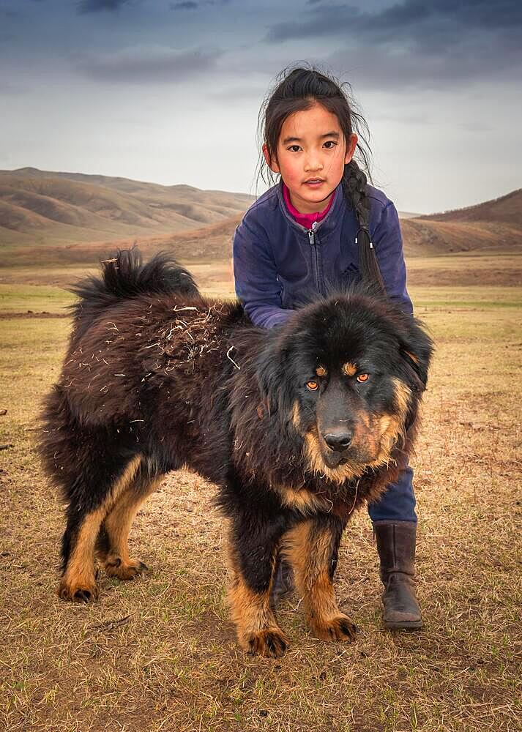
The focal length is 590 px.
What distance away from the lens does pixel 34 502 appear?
16.2 feet

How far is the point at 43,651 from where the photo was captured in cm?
308

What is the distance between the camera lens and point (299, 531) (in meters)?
3.19

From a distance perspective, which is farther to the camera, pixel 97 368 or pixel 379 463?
pixel 97 368

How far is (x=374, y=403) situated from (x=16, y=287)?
1905cm

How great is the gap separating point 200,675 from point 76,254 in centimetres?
2697

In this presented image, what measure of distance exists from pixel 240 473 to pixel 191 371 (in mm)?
651

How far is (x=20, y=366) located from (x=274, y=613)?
24.7 feet

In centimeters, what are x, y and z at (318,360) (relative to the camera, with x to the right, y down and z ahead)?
(26, -2, 265)

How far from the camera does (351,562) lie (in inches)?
161

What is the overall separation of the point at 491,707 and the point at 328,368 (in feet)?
5.50

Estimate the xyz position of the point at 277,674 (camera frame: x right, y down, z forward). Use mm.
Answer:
(80, 1530, 2914)

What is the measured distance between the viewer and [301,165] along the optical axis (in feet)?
10.3

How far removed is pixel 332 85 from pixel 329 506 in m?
2.24

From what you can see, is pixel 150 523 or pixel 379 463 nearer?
pixel 379 463

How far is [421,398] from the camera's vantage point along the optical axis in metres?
3.00

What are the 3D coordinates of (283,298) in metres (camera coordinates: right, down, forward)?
(0.14, -0.42, 3.63)

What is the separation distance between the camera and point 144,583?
380 cm

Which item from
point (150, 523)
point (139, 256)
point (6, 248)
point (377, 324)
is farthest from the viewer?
point (6, 248)

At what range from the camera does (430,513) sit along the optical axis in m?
4.67

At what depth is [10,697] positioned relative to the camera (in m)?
2.71

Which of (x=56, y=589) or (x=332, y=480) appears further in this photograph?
(x=56, y=589)

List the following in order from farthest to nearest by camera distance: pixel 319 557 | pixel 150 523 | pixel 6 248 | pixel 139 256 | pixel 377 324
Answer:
pixel 6 248
pixel 150 523
pixel 139 256
pixel 319 557
pixel 377 324
